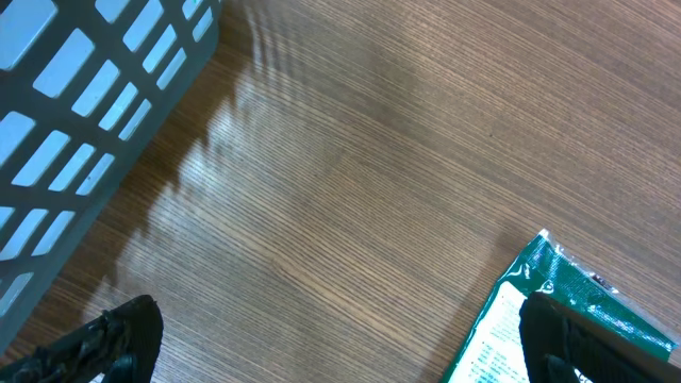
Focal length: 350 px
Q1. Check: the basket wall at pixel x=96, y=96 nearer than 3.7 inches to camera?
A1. no

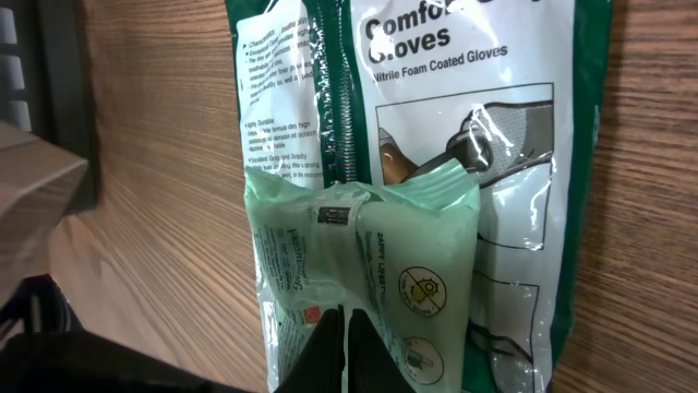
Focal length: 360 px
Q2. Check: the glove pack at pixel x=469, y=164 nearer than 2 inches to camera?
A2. no

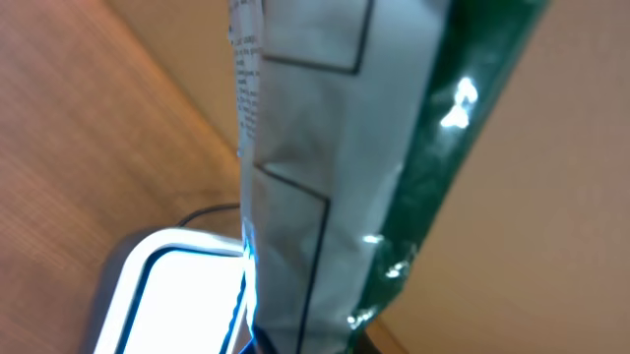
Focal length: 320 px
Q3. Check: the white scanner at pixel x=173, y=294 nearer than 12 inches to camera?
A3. yes

